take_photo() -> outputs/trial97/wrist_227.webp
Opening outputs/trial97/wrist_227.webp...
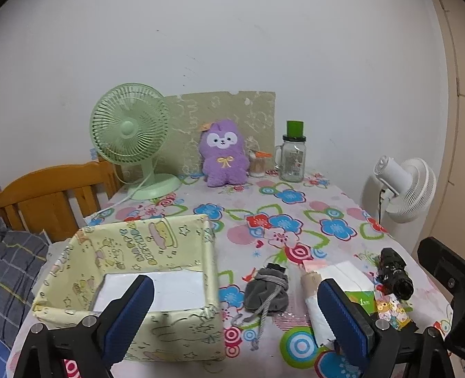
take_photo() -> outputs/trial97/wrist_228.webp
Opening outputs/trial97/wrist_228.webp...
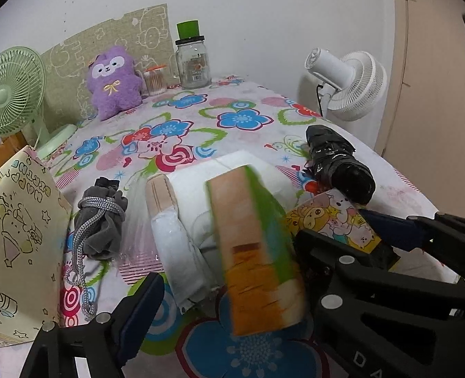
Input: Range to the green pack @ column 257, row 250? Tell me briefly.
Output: Approximately 7.7 centimeters.
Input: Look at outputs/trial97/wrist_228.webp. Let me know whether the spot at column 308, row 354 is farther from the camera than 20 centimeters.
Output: No.
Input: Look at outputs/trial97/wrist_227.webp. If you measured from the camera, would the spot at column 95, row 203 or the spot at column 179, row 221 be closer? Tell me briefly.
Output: The spot at column 179, row 221 is closer.
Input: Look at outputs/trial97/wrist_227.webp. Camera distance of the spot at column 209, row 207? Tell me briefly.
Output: Somewhere near 49.5 centimeters.
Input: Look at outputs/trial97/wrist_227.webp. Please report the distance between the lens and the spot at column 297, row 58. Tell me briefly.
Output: The spot at column 297, row 58 sits about 62.2 centimeters away.
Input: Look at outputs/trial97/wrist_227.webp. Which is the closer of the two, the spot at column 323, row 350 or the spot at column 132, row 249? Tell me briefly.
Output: That's the spot at column 323, row 350.
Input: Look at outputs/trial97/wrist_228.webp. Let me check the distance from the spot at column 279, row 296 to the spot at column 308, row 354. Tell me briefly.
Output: ~5.9 centimeters
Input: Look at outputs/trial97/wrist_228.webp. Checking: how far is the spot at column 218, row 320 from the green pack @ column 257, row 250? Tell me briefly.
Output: Around 6.3 centimeters.
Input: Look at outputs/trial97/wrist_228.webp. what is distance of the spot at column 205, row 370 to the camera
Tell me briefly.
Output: Maybe 8.3 centimeters.
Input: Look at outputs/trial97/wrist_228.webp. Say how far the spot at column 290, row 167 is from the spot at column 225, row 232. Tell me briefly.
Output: Estimated: 14.4 centimeters.
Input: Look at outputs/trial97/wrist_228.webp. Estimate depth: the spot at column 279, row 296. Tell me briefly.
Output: 6.6 centimeters, roughly.
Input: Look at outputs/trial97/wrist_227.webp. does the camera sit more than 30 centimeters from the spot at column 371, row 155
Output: Yes.
